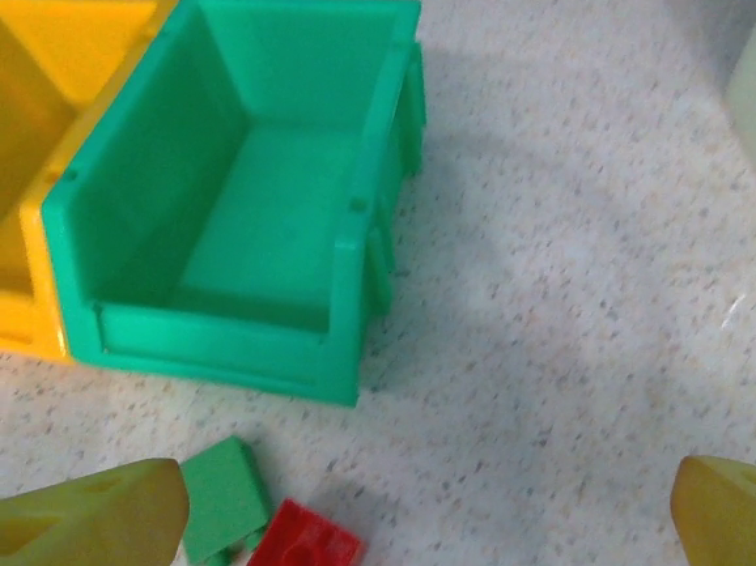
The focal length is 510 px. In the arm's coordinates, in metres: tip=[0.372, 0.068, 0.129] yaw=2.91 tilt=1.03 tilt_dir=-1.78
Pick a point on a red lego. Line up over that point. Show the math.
Red lego: pixel (306, 557)
Where the gripper would land: (441, 553)
Gap right in the picture ≈ -0.046 m
Gap up in the picture ≈ -0.003 m
Picture right, in the arm's axes = (cos(yaw), sin(yaw)) = (cos(2.91), sin(2.91)) = (-0.973, 0.230)
Picture up, in the arm's axes = (-sin(yaw), cos(yaw)) = (-0.230, -0.973)
Move = gap right × picture right + gap up × picture up = -0.046 × (-0.973, 0.230) + (-0.003) × (-0.230, -0.973) = (0.045, -0.008) m
New position = tip + move = (0.372, 0.068) + (0.045, -0.008) = (0.417, 0.060) m
Distance to move = √(0.045² + (-0.008)²) = 0.046 m
Lined up already (within 0.02 m)? 0.046 ≥ 0.02, so no
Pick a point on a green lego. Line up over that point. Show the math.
Green lego: pixel (230, 507)
Where the gripper would land: (441, 553)
Gap right in the picture ≈ -0.078 m
Gap up in the picture ≈ 0.014 m
Picture right, in the arm's axes = (cos(yaw), sin(yaw)) = (cos(2.91), sin(2.91)) = (-0.973, 0.230)
Picture up, in the arm's axes = (-sin(yaw), cos(yaw)) = (-0.230, -0.973)
Move = gap right × picture right + gap up × picture up = -0.078 × (-0.973, 0.230) + 0.014 × (-0.230, -0.973) = (0.073, -0.032) m
New position = tip + move = (0.372, 0.068) + (0.073, -0.032) = (0.445, 0.036) m
Distance to move = √(0.073² + (-0.032)²) = 0.080 m
Lined up already (within 0.02 m)? 0.080 ≥ 0.02, so no
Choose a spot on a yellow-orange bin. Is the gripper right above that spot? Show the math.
Yellow-orange bin: pixel (71, 46)
Where the gripper would land: (441, 553)
Gap right in the picture ≈ -0.193 m
Gap up in the picture ≈ 0.244 m
Picture right, in the arm's axes = (cos(yaw), sin(yaw)) = (cos(2.91), sin(2.91)) = (-0.973, 0.230)
Picture up, in the arm's axes = (-sin(yaw), cos(yaw)) = (-0.230, -0.973)
Move = gap right × picture right + gap up × picture up = -0.193 × (-0.973, 0.230) + 0.244 × (-0.230, -0.973) = (0.132, -0.282) m
New position = tip + move = (0.372, 0.068) + (0.132, -0.282) = (0.504, -0.214) m
Distance to move = √(0.132² + (-0.282)²) = 0.311 m
Lined up (within 0.02 m)? 0.311 ≥ 0.02, so no
